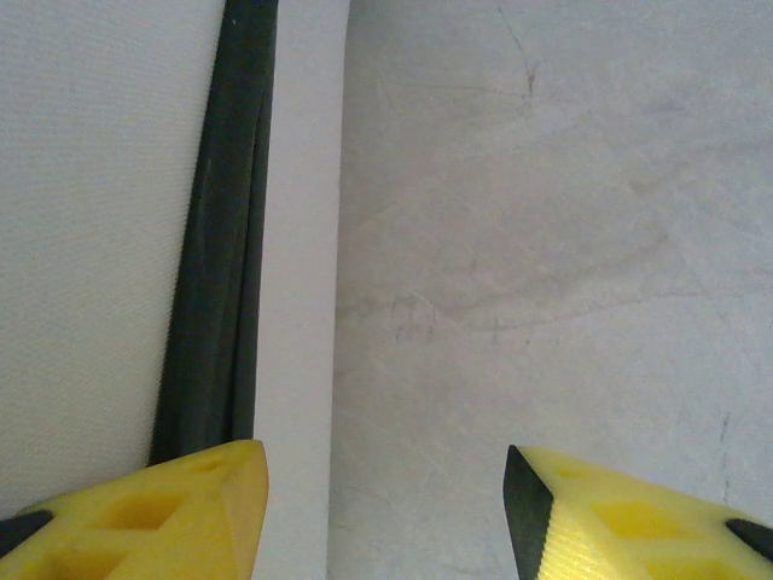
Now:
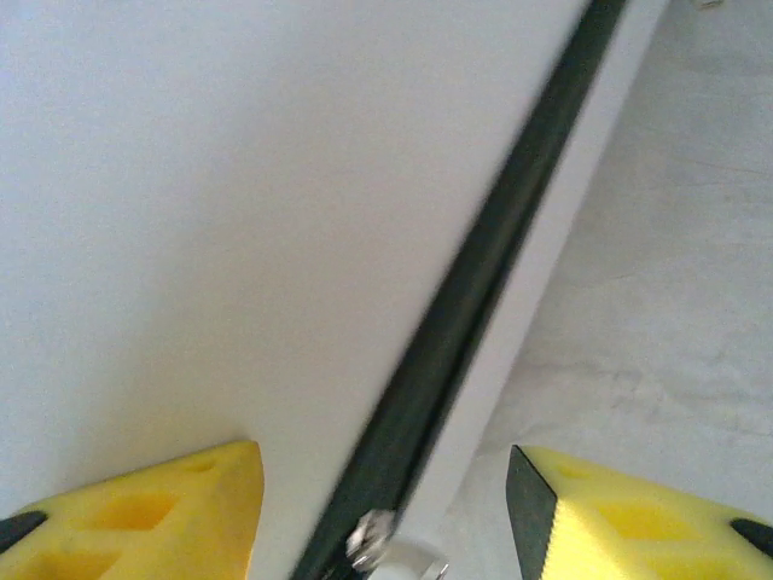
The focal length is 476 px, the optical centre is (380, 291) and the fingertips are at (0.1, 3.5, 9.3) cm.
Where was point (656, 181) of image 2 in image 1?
[397, 110]
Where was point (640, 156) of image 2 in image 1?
[380, 88]
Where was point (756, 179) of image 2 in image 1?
[479, 94]
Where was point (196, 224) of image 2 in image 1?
out of view
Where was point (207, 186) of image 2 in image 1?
out of view
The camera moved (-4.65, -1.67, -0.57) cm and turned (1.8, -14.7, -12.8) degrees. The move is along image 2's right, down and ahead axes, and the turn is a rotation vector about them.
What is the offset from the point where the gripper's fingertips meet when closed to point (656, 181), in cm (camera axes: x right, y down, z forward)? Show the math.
Same point in image 1: (397, 110)
Lens distortion: small
Without the rotation = (397, 110) rotated by (-1.8, 14.7, 12.8) degrees = (562, 140)
Parallax in x = 562 - 656 = -94 px
Pixels from centre = 562 - 380 = 182 px
Depth = (focal length · move right - pixels from centre · move ahead) / parallax = (476 · (-4.65) - 182 · (-0.57)) / (-94) = (-2213.4 - (-103.74)) / (-94) = -2109.66 / (-94) = 22.4 cm
Right of the camera = (x - centre x) · depth / focal length = (656 - 380) · 22.4 / 476 = 13.0 cm
Down from the camera = (y - centre y) · depth / focal length = (181 - 291) · 22.4 / 476 = -5.2 cm
From the fingertips = (right, down, depth) - fingertips = (13.0, -5.2, 22.4) - (0.1, 3.5, 9.3) = (12.9, -8.7, 13.1) cm
Is that point where the fingertips would close? no
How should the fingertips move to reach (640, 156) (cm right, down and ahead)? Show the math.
Same point in image 1: (380, 88)
Lens distortion: small
Without the rotation = (380, 88) rotated by (-1.8, 14.7, 12.8) degrees = (549, 116)
Parallax in x = 549 - 640 = -91 px
Pixels from centre = 549 - 380 = 169 px
Depth = (focal length · move right - pixels from centre · move ahead) / parallax = (476 · (-4.65) - 169 · (-0.57)) / (-91) = (-2213.4 - (-96.33)) / (-91) = -2117.07 / (-91) = 23.3 cm
Right of the camera ≈ 12.9 cm
Down from the camera ≈ -6.7 cm
From the fingertips = (right, down, depth) - fingertips = (12.9, -6.7, 23.3) - (0.1, 3.5, 9.3) = (12.8, -10.2, 14.0) cm
Is that point where the fingertips would close? no
